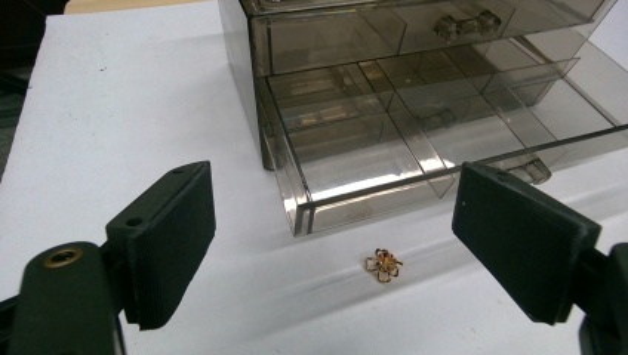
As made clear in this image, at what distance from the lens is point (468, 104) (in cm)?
22.4

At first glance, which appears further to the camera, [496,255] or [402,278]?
[402,278]

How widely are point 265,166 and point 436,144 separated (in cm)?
12.6

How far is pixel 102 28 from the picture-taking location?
31.1 centimetres

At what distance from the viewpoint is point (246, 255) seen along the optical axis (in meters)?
0.18

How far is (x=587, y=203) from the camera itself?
21.5 cm

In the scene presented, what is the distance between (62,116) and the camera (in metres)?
0.24

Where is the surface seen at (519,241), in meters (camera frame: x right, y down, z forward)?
(0.052, 0.016, 0.081)

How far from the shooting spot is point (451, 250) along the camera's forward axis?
0.620 feet

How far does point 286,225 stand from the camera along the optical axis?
0.632ft

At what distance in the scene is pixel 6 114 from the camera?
1.01 m

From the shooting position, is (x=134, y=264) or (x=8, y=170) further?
(x=8, y=170)

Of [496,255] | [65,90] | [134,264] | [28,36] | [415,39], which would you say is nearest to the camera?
[134,264]

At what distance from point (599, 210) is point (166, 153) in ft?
0.96

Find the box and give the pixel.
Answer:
(413, 82)

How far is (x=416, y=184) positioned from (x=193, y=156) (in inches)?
5.98

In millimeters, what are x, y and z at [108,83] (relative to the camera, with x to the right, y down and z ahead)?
(-169, -78, 263)

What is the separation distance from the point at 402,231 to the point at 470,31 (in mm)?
119
